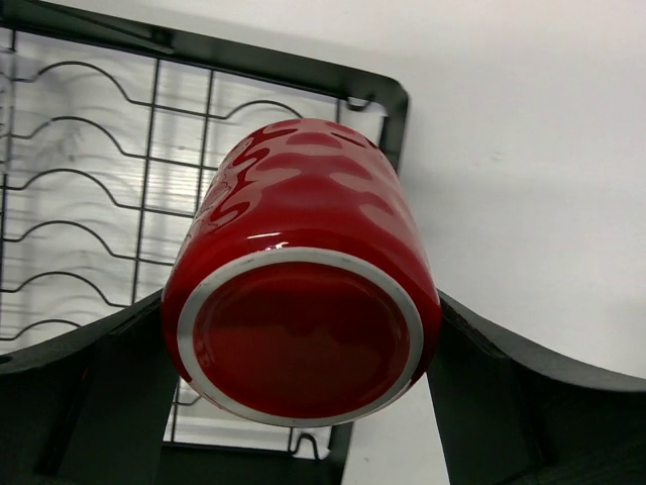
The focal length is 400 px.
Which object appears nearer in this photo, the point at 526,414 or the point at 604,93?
the point at 526,414

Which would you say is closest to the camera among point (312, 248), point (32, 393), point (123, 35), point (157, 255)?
point (32, 393)

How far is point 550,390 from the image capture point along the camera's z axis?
0.063 meters

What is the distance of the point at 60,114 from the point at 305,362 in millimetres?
273

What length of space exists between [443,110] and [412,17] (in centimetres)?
7.3

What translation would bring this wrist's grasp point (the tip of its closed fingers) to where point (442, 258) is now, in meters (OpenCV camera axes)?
(0.106, -0.007, 0.179)

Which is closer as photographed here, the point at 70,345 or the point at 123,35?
the point at 70,345

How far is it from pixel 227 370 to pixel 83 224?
0.783 ft

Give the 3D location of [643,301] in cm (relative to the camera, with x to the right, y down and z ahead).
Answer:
(29.4, 5.1, 35.7)

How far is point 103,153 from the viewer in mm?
279

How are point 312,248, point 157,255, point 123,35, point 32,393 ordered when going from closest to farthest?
point 32,393 → point 312,248 → point 123,35 → point 157,255

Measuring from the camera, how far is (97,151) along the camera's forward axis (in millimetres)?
278

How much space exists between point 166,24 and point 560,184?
0.335m

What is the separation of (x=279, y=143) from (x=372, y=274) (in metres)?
0.062

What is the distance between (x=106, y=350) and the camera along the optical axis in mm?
87

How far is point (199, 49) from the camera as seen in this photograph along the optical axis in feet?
0.799

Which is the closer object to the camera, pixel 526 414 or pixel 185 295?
pixel 526 414

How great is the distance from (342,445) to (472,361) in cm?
22.2

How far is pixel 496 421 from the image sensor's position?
0.268ft

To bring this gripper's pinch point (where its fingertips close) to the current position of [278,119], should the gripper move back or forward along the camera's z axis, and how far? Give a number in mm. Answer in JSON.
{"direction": "forward", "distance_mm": 138}

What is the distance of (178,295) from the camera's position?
9.8 cm

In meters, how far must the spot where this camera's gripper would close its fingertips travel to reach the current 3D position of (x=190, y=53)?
0.191

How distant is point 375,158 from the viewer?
0.140 meters

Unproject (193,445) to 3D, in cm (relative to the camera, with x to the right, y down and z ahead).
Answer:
(-9.7, 15.2, 29.8)

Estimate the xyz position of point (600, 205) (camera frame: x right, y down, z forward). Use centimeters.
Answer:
(24.1, -3.4, 33.9)

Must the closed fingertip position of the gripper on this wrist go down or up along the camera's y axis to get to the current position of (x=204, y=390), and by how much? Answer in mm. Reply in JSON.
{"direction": "down", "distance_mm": 24}

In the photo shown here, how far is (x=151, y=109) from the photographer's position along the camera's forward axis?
0.276m
